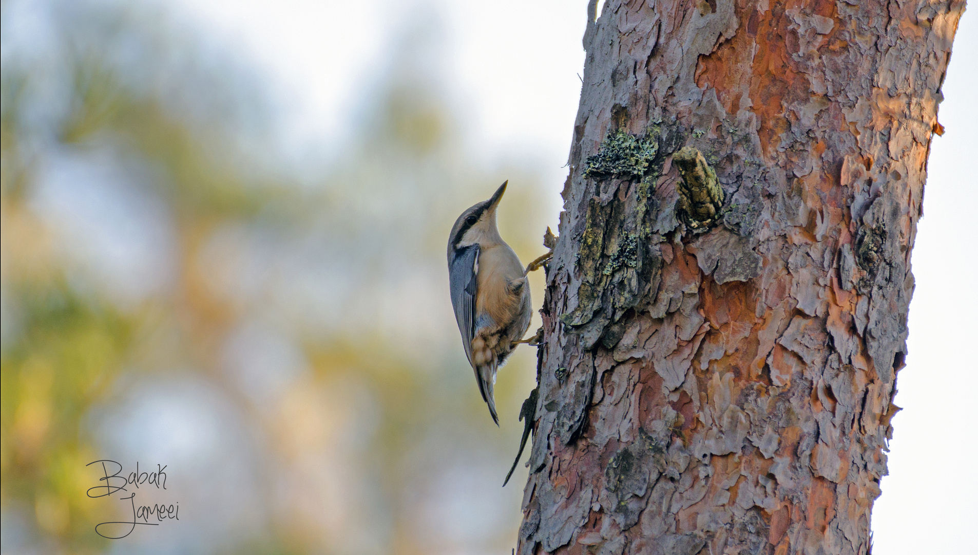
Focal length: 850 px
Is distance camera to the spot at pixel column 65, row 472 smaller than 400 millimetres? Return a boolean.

False

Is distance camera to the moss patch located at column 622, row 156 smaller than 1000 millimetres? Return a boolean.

True

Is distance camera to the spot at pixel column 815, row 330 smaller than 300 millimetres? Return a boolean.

False

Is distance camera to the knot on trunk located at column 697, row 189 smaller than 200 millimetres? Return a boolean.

False

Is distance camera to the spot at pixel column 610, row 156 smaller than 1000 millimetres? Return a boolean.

True

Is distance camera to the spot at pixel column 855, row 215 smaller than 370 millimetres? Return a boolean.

False

